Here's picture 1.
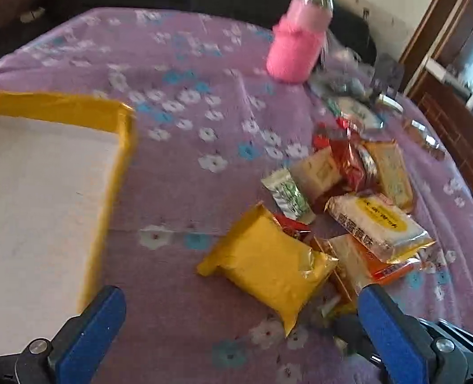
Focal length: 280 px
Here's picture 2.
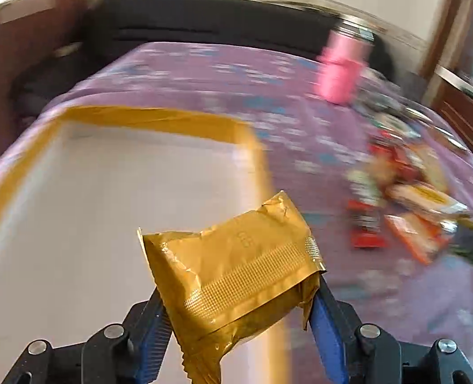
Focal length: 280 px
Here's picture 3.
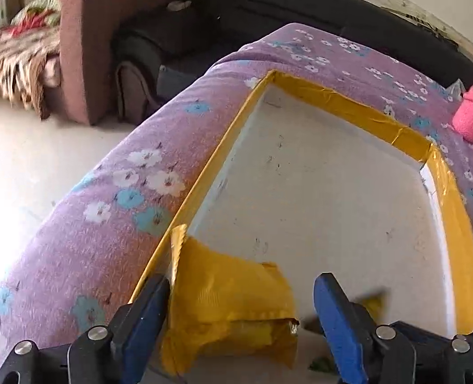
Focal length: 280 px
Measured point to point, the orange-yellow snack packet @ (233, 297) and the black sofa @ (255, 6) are 62.5 inches apart.
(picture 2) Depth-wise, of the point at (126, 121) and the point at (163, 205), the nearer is the point at (163, 205).
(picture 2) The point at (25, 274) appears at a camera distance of 6.3 inches.
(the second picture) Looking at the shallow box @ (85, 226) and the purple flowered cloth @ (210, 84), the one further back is the purple flowered cloth.
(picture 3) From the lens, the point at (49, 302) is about 4.7 inches away.
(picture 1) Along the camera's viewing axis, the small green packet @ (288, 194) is 9.1 inches out.
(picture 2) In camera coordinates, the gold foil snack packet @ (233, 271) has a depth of 3.7 inches.
